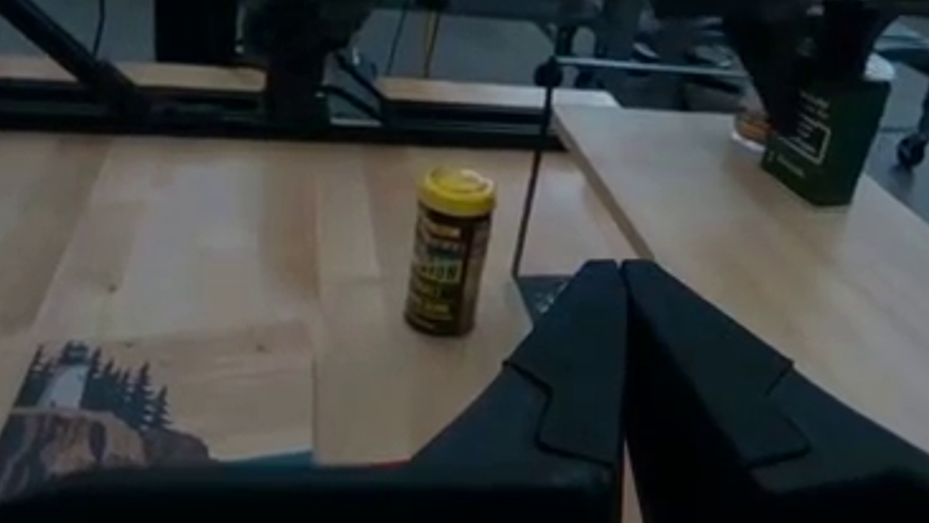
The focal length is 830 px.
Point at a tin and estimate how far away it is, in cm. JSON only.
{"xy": [816, 128], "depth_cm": 48.2}
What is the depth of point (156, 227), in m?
0.61
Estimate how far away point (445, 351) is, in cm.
54.1
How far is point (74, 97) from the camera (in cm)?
75.3
